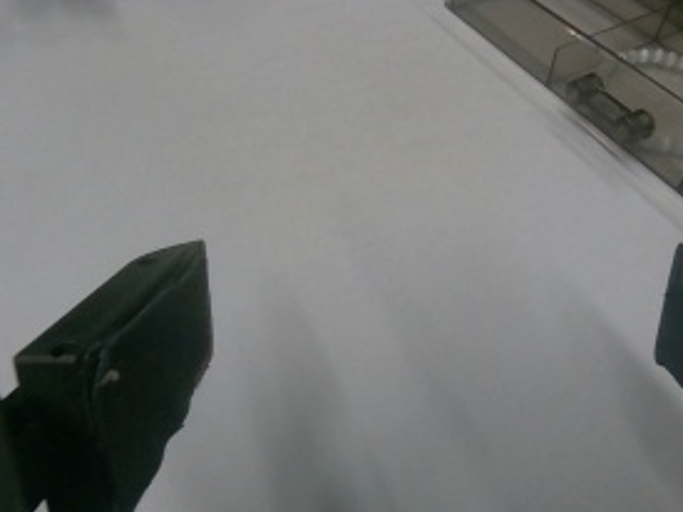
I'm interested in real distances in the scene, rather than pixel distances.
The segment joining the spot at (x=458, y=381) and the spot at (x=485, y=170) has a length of 3.3 inches.
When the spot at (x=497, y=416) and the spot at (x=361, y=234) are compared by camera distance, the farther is the spot at (x=361, y=234).
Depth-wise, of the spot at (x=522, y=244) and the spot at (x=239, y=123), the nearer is the spot at (x=522, y=244).
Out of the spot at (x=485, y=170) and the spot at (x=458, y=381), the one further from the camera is the spot at (x=485, y=170).
